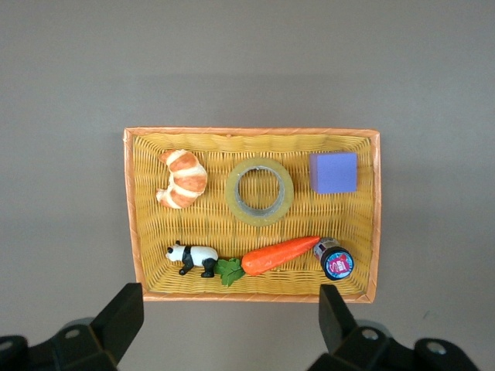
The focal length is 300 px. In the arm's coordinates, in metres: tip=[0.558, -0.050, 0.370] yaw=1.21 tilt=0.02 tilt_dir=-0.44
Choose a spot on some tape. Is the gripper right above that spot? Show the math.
Tape: at (255, 216)
Spot straight below the gripper: (244, 201)
Offset right in the picture: about 0.018 m
Offset up in the picture: about -0.018 m
Picture right, in the arm's axes = (cos(yaw), sin(yaw)) = (cos(1.21), sin(1.21)) = (0.353, 0.936)
Picture up, in the arm's axes = (-sin(yaw), cos(yaw)) = (-0.936, 0.353)
Move = offset right * picture right + offset up * picture up = 0.018 * (0.353, 0.936) + (-0.018) * (-0.936, 0.353) = (0.023, 0.010) m
Target = tip + move = (0.558, -0.050) + (0.023, 0.010) = (0.581, -0.040) m
Length of the move = sqrt(0.023^2 + 0.010^2) = 0.025 m
Lined up (within 0.02 m)? 0.025 >= 0.02, so no
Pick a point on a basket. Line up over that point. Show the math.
Basket: at (346, 216)
Spot straight below the gripper: (244, 201)
Offset right in the picture: about 0.178 m
Offset up in the picture: about -0.031 m
Picture right, in the arm's axes = (cos(yaw), sin(yaw)) = (cos(1.21), sin(1.21)) = (0.353, 0.936)
Picture up, in the arm's axes = (-sin(yaw), cos(yaw)) = (-0.936, 0.353)
Move = offset right * picture right + offset up * picture up = 0.178 * (0.353, 0.936) + (-0.031) * (-0.936, 0.353) = (0.092, 0.156) m
Target = tip + move = (0.558, -0.050) + (0.092, 0.156) = (0.650, 0.106) m
Length of the move = sqrt(0.092^2 + 0.156^2) = 0.181 m
Lined up to begin with (within 0.02 m)? 0.181 >= 0.02, so no
